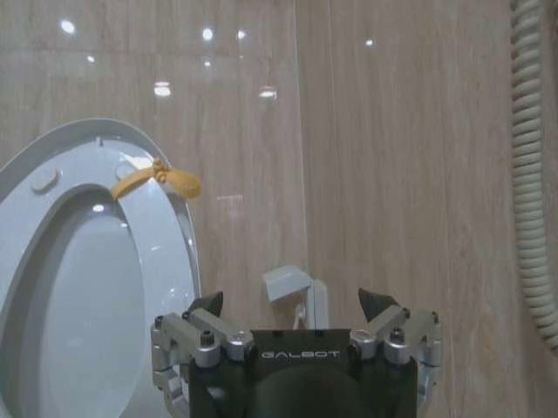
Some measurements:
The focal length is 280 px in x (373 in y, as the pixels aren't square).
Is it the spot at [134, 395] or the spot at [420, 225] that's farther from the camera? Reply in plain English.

Probably the spot at [134, 395].

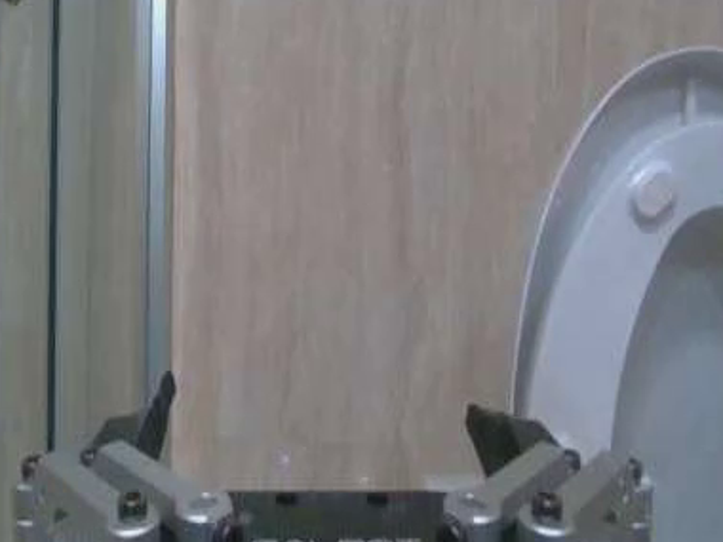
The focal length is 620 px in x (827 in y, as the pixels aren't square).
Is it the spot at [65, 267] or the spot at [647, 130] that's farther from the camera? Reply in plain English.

Probably the spot at [647, 130].

